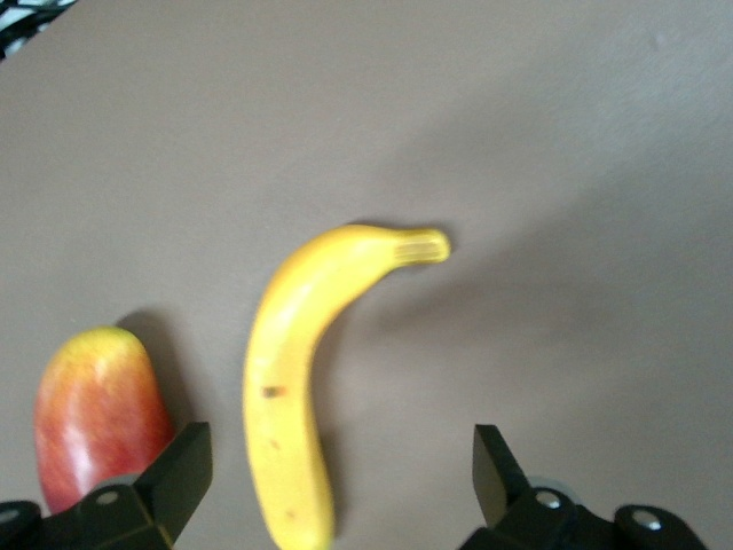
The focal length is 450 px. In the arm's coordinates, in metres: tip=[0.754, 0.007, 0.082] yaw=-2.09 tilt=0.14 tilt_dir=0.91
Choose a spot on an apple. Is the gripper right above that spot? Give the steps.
Apple: at (103, 424)
Going straight down, the gripper lands at: (373, 381)
Offset right in the image ≈ -0.129 m
Offset up in the image ≈ -0.010 m
Image right, in the arm's axes = (cos(yaw), sin(yaw)) = (cos(-2.09), sin(-2.09)) = (-0.496, -0.868)
Image up, in the arm's axes = (-sin(yaw), cos(yaw)) = (0.868, -0.496)
Move = offset right * image right + offset up * image up = -0.129 * (-0.496, -0.868) + (-0.010) * (0.868, -0.496) = (0.055, 0.117) m
New position = tip + move = (0.754, 0.007) + (0.055, 0.117) = (0.809, 0.124) m
Distance to move = sqrt(0.055^2 + 0.117^2) = 0.129 m
Lined up (within 0.02 m)? 0.129 >= 0.02, so no
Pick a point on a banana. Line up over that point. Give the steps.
Banana: at (335, 268)
Going straight down, the gripper lands at: (373, 381)
Offset right in the image ≈ -0.013 m
Offset up in the image ≈ 0.064 m
Image right, in the arm's axes = (cos(yaw), sin(yaw)) = (cos(-2.09), sin(-2.09)) = (-0.496, -0.868)
Image up, in the arm's axes = (-sin(yaw), cos(yaw)) = (0.868, -0.496)
Move = offset right * image right + offset up * image up = -0.013 * (-0.496, -0.868) + 0.064 * (0.868, -0.496) = (0.062, -0.020) m
New position = tip + move = (0.754, 0.007) + (0.062, -0.020) = (0.816, -0.013) m
Distance to move = sqrt(0.062^2 + (-0.020)^2) = 0.065 m
Lined up to begin with (within 0.02 m)? 0.065 >= 0.02, so no
